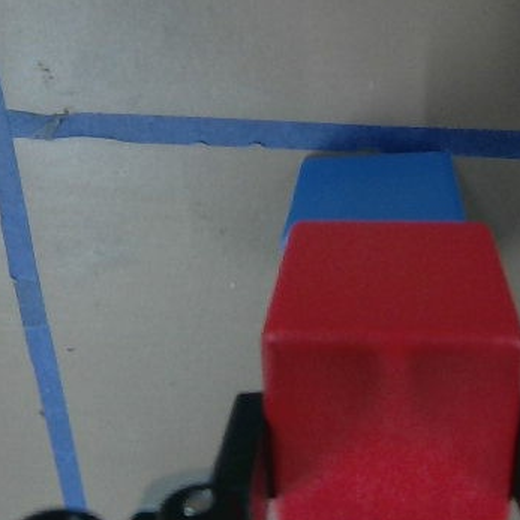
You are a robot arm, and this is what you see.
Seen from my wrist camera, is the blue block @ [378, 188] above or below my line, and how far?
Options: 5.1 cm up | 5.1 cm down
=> 5.1 cm up
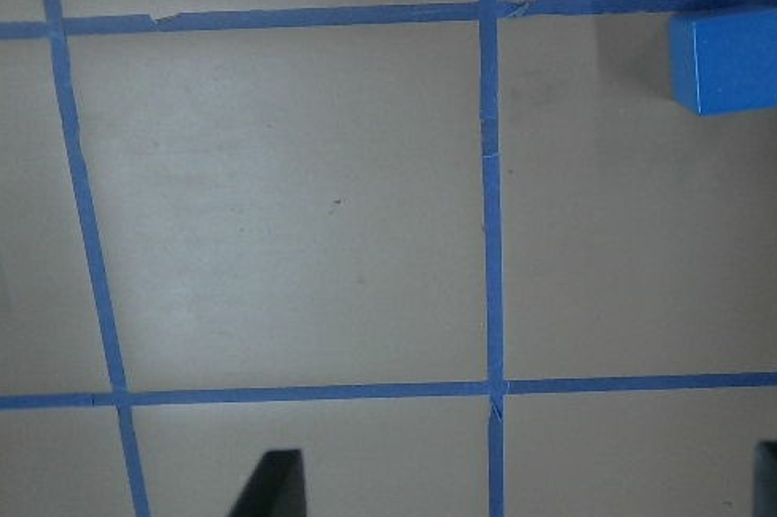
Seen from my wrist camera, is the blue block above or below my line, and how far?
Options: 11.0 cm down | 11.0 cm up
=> 11.0 cm up
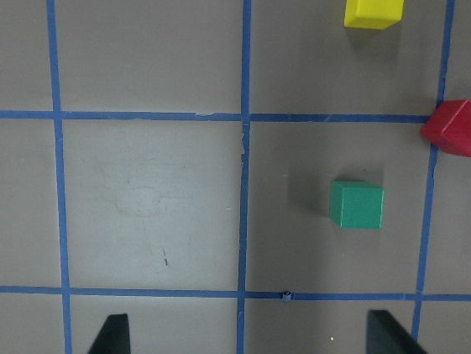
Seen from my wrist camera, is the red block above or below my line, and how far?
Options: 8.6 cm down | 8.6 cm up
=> 8.6 cm up
